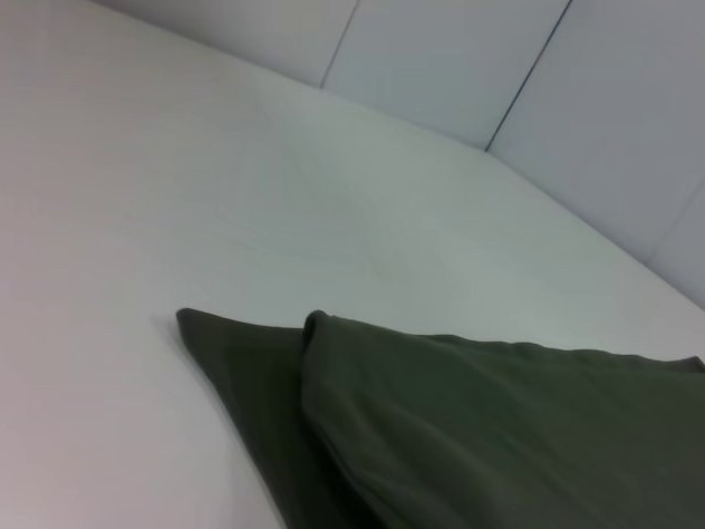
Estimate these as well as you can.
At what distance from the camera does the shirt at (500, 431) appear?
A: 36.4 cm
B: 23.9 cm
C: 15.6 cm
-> A
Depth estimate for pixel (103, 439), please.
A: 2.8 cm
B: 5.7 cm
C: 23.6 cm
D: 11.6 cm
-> C
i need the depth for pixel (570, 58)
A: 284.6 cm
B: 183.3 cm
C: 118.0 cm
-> C
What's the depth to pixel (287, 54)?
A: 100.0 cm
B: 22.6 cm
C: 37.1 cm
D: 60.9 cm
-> A
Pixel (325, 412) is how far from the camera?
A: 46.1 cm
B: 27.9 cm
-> B
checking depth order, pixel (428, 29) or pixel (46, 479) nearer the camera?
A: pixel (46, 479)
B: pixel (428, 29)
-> A
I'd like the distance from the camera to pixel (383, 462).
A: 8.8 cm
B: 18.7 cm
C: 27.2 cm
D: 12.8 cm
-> C
